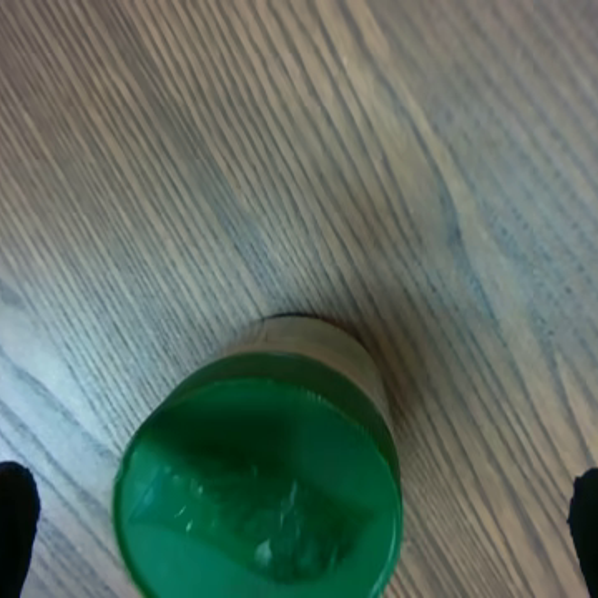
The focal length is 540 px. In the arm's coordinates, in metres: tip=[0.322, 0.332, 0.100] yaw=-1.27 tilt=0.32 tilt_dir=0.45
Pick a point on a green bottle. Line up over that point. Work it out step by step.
Green bottle: pixel (259, 489)
Going straight down, the gripper lands at: (319, 452)
Gap right in the picture ~ -0.013 m
Gap up in the picture ~ -0.008 m
Picture right, in the arm's axes = (cos(yaw), sin(yaw)) = (cos(-1.27), sin(-1.27)) = (0.296, -0.955)
Picture up, in the arm's axes = (-sin(yaw), cos(yaw)) = (0.955, 0.296)
Move = gap right * picture right + gap up * picture up = -0.013 * (0.296, -0.955) + (-0.008) * (0.955, 0.296) = (-0.011, 0.010) m
Target = tip + move = (0.322, 0.332) + (-0.011, 0.010) = (0.311, 0.342) m
Length of the move = sqrt((-0.011)**2 + 0.010**2) = 0.015 m
Lined up before the move (within 0.02 m)? 0.015 < 0.02, so yes
